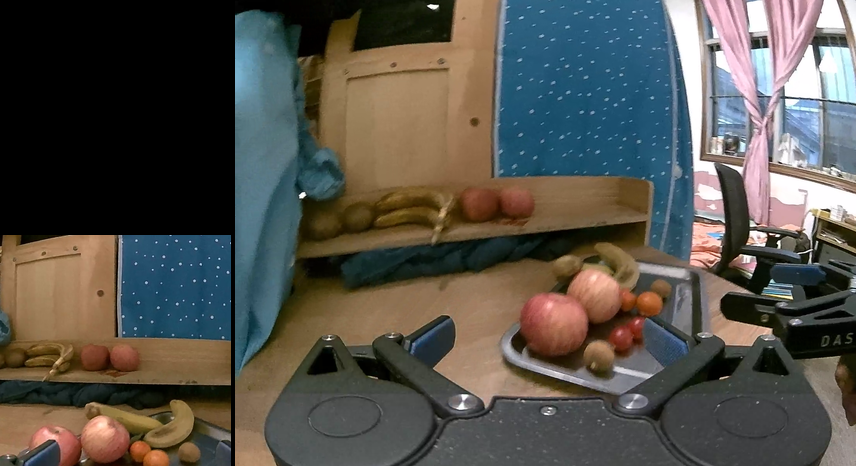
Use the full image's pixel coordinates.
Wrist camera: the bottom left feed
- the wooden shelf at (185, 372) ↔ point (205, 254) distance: 28.3 cm
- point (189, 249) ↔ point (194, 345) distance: 23.1 cm
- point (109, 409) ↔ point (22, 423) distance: 19.1 cm
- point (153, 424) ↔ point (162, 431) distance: 2.7 cm
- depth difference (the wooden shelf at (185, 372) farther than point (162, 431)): 17.0 cm
